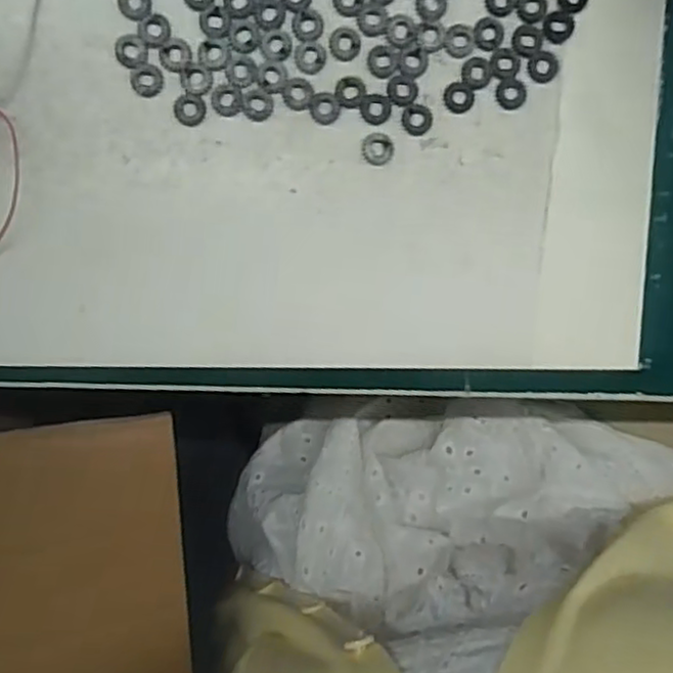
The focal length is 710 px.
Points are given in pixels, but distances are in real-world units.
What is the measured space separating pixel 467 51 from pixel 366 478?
23.5 cm

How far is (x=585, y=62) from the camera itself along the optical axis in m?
0.243

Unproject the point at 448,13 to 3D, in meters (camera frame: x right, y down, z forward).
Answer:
(0.038, -0.108, 0.238)

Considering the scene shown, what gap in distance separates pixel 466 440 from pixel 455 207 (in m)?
0.172

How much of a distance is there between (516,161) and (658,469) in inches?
8.57

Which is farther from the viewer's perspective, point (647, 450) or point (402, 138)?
point (647, 450)

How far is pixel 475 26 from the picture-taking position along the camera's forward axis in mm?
238

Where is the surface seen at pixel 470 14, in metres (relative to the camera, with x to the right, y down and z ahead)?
(0.045, -0.108, 0.238)

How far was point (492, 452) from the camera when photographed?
0.387 meters

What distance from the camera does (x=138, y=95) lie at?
23.4 centimetres

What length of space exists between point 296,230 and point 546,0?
115 millimetres

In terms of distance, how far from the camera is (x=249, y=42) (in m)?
0.234

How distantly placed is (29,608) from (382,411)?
8.30 inches

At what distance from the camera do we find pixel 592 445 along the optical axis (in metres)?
0.387

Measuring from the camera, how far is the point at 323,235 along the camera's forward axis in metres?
0.242

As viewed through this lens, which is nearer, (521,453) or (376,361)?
(376,361)

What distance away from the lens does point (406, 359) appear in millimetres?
255

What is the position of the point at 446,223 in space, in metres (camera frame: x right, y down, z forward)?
(0.038, -0.039, 0.247)

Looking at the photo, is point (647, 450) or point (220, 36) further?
point (647, 450)

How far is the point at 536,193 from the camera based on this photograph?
0.247 meters

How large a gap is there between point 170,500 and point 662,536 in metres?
0.244
